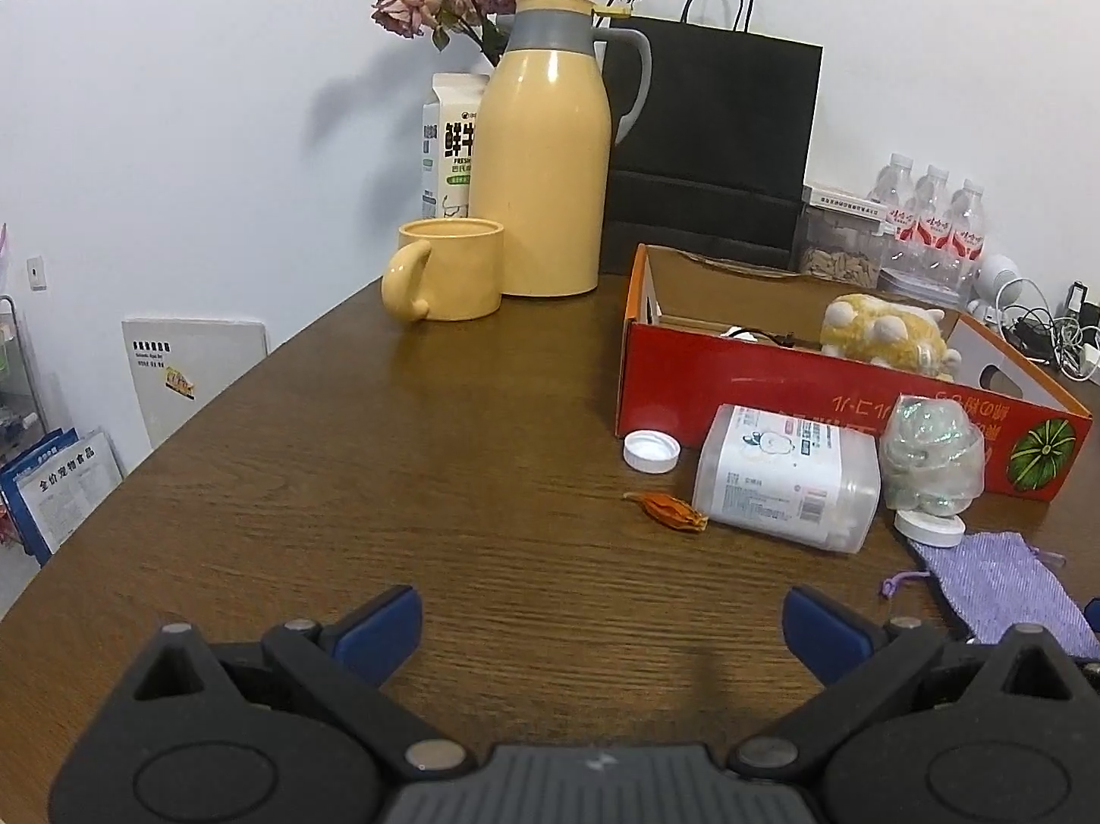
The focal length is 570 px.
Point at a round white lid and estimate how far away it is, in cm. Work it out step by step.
Pixel: (651, 452)
Endpoints: (623, 451), (679, 451)
Apparent size = 679 - 623 = 56 px
Real size: about 3.0 cm
Distance = focal length * real size / apparent size = 570 * 3.0 / 56 = 30.5 cm
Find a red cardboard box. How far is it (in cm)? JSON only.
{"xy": [680, 369], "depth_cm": 29.4}
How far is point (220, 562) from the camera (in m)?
0.205
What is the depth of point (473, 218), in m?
0.514
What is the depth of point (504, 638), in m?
0.198
